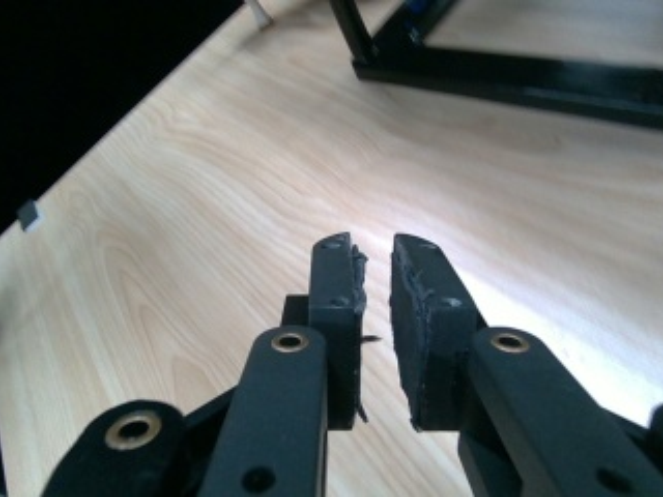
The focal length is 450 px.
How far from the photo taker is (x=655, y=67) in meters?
0.21

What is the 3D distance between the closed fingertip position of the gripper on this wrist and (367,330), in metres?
0.11

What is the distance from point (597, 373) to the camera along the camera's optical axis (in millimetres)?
165

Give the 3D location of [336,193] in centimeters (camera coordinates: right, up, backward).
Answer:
(0.3, 3.4, -27.9)

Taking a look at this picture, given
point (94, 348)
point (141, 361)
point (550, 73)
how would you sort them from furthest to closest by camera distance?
1. point (94, 348)
2. point (141, 361)
3. point (550, 73)

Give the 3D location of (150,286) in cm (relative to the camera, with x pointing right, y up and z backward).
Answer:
(-12.6, -2.7, -31.3)

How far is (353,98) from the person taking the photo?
323 mm

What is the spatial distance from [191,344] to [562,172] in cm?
22.1

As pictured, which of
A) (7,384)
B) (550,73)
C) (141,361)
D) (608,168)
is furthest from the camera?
(7,384)

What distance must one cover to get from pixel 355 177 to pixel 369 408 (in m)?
0.14

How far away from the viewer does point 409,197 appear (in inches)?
9.87

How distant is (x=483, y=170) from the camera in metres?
0.24

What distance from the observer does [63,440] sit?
272mm

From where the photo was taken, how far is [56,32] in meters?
0.59

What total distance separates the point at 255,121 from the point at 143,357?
0.20 meters

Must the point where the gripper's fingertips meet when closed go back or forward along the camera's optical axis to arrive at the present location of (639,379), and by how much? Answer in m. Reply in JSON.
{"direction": "forward", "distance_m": 0.046}

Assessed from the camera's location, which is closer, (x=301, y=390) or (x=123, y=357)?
(x=301, y=390)

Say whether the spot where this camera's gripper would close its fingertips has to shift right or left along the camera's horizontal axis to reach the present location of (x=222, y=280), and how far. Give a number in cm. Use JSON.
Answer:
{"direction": "left", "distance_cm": 7.8}

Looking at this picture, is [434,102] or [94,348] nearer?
[434,102]

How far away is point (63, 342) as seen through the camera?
32.4 centimetres

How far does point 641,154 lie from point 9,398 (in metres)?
0.42

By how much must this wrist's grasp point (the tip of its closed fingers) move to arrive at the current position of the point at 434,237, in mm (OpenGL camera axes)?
(42, 14, -117)

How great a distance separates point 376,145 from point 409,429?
0.567 ft

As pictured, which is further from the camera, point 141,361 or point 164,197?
point 164,197

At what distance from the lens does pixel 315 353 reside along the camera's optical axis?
0.233 feet

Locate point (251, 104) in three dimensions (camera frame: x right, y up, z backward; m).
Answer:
(-0.068, 0.123, -0.383)

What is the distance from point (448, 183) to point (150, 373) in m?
0.21
